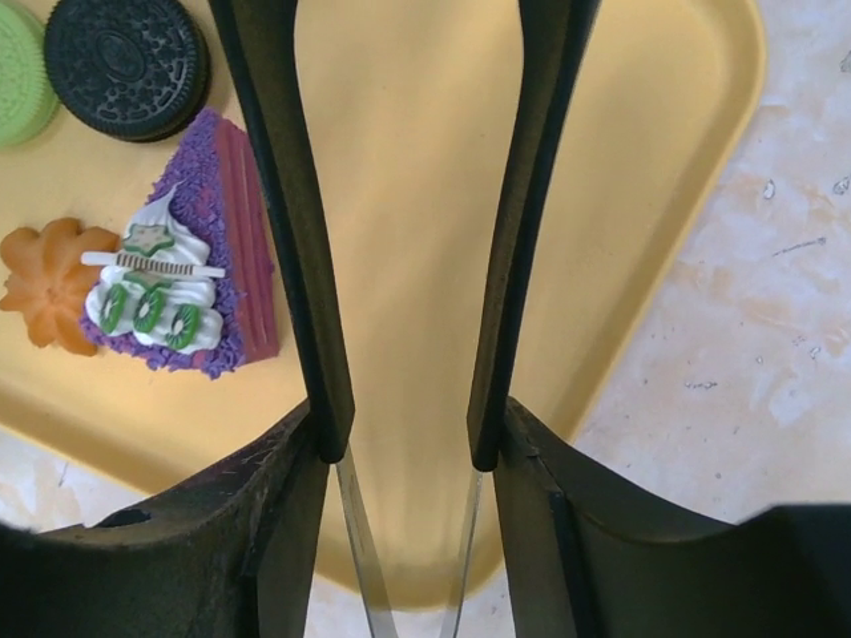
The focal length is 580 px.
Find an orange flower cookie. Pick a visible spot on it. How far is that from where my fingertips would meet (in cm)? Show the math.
Where the fingertips would meet: pixel (414, 402), depth ≈ 14.9 cm
Orange flower cookie: pixel (51, 279), depth ≈ 17.4 cm
Forward = object depth - fingertip depth = 17.4 - 14.9 = 2.5 cm
Right of the fingertips ≈ -11.1 cm
Down from the fingertips ≈ -3.4 cm
Total distance = sqrt(forward^2 + right^2 + down^2) = sqrt(2.5^2 + (-11.1)^2 + (-3.4)^2) = 11.9 cm
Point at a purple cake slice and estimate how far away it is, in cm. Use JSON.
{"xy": [212, 166], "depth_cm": 15.5}
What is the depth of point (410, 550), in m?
0.199
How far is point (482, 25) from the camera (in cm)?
17.7
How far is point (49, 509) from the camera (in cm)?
20.8
